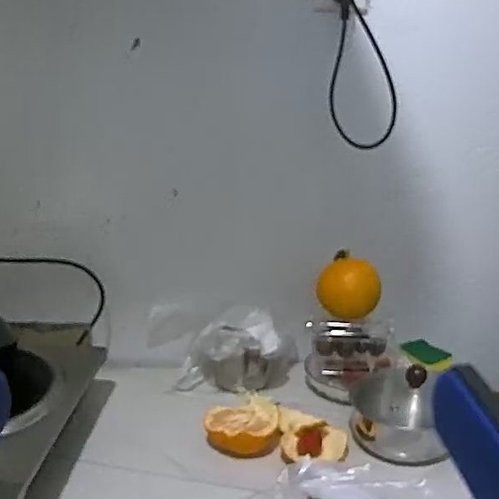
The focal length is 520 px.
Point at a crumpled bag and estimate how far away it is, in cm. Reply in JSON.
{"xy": [241, 347], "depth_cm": 73.5}
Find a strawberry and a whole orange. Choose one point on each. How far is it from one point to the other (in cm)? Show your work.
Strawberry: at (310, 441), depth ≈ 58.9 cm
Whole orange: at (349, 286), depth ≈ 70.4 cm
Offset in the image plane ≈ 19.4 cm
Depth offset = 70.4 − 58.9 = 11.5 cm
Distance = √(offset in the image plane² + depth offset²) = √(19.4² + 11.5²) = 22.6 cm
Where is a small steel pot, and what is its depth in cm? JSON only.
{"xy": [394, 412], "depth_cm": 58.4}
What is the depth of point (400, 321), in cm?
87.9
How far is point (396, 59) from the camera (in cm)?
80.6
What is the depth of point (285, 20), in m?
0.789
